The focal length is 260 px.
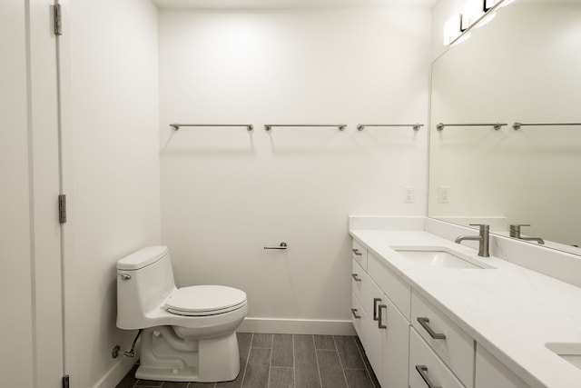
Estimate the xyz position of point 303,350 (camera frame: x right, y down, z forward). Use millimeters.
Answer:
(93, 1104, 1841)

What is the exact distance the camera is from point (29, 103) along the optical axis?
99 cm

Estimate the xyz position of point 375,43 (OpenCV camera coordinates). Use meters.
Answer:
(0.65, -1.15, 1.98)

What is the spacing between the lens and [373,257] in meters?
1.50

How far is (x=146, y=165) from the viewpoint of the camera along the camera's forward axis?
6.11ft

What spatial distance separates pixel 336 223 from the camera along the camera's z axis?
2.03 m

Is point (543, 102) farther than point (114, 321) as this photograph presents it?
No

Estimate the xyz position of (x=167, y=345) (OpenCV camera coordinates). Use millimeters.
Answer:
(-758, 934, 1604)

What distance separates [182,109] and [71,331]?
1533 mm

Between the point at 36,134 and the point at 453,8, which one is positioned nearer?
the point at 36,134

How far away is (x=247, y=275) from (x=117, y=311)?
0.86 m

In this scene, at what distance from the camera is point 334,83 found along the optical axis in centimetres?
200

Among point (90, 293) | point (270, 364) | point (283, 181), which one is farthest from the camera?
point (283, 181)

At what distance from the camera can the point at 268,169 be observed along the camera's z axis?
2.02 metres

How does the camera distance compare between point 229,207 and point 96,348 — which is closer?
point 96,348

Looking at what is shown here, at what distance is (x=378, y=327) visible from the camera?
138 cm

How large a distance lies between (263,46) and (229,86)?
402 mm

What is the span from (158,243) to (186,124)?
3.09 ft

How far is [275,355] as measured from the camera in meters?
1.78

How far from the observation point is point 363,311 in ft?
5.48

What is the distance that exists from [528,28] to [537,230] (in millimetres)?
918

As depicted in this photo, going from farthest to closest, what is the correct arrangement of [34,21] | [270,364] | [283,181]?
[283,181] > [270,364] > [34,21]

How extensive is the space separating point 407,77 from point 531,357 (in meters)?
1.94
